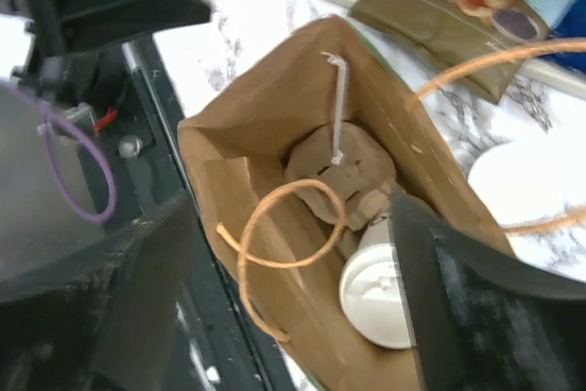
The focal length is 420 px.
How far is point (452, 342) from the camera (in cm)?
8.6
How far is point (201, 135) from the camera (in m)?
0.264
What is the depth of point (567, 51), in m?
0.415
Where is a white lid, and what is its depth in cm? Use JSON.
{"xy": [372, 301], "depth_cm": 33.0}
